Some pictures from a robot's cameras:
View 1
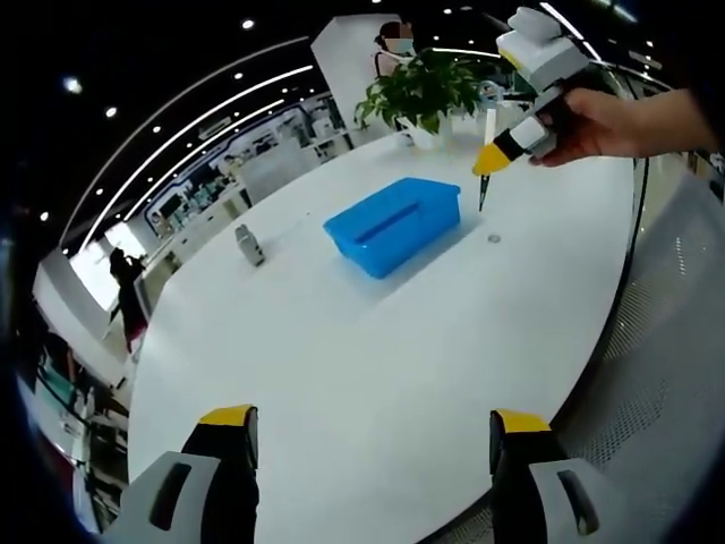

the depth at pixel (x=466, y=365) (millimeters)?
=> 186mm
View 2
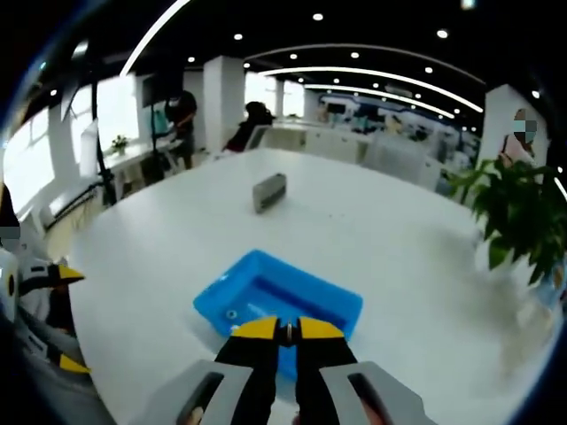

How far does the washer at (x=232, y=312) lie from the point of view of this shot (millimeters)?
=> 233mm
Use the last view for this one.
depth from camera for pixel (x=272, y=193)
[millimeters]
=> 463mm
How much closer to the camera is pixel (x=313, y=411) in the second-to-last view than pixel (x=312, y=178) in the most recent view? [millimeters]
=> 477mm
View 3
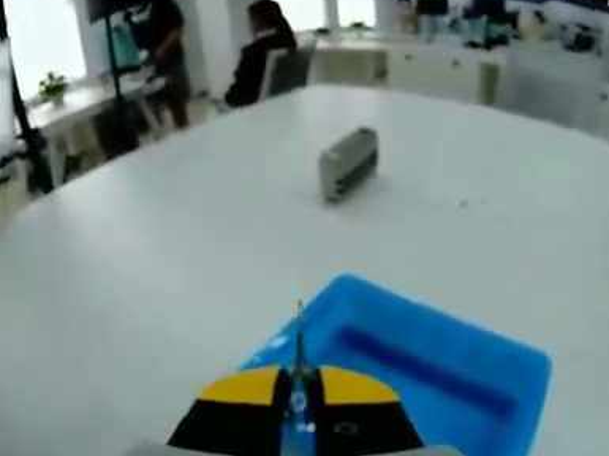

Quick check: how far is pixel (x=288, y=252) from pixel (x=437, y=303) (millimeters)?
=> 166mm
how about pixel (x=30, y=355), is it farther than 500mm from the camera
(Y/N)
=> N
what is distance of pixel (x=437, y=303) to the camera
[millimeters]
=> 286mm
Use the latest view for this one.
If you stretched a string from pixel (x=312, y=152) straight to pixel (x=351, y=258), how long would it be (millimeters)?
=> 295mm
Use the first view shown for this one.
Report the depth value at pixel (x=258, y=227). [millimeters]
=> 642mm
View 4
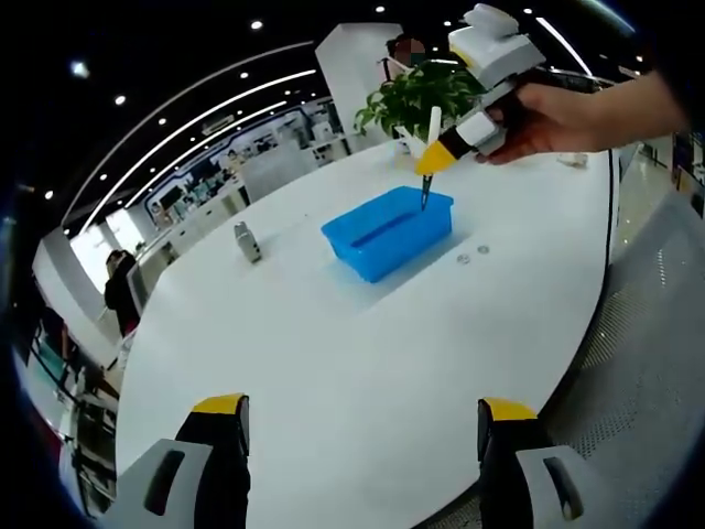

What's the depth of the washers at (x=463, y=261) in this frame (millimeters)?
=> 282mm
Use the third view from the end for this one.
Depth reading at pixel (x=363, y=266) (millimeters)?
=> 318mm
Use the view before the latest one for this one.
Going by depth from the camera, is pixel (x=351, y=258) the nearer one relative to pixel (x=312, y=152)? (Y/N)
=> Y
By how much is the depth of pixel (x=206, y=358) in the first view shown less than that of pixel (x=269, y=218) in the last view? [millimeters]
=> 346mm
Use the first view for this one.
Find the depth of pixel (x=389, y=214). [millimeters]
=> 377mm
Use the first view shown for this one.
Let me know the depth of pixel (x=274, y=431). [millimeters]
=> 195mm
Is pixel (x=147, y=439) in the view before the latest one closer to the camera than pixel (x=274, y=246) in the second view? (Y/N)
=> Y
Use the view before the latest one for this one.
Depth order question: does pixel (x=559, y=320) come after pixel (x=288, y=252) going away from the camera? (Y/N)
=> N
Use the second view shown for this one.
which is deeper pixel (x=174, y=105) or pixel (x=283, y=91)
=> pixel (x=283, y=91)
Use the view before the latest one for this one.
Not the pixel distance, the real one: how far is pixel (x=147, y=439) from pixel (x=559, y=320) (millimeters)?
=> 360mm
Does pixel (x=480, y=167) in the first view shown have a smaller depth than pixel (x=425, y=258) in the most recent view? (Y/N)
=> Y
